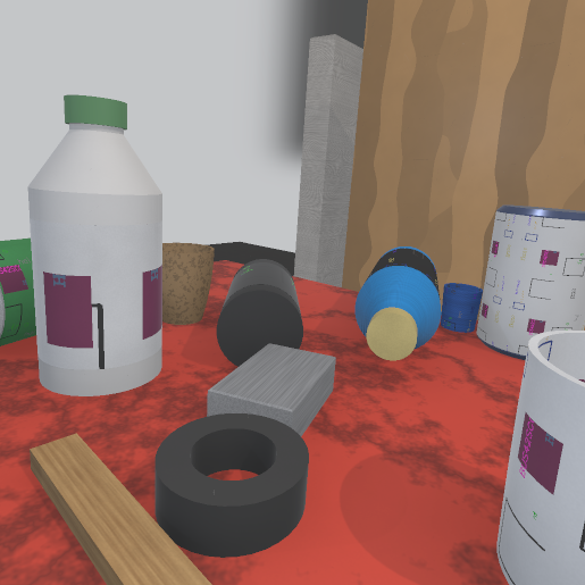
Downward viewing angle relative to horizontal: 15 degrees
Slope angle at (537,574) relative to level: 88 degrees
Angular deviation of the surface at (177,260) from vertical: 2 degrees
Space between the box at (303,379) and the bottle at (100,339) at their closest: 56 mm
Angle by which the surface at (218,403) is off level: 90 degrees
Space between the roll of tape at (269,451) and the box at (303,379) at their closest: 5 mm
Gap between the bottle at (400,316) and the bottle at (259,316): 38 mm
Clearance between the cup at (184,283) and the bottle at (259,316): 16 mm
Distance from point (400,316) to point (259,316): 84 mm
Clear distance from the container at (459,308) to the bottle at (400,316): 5 mm
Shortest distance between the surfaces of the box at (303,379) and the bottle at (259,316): 5 mm
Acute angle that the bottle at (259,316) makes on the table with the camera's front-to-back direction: 4 degrees
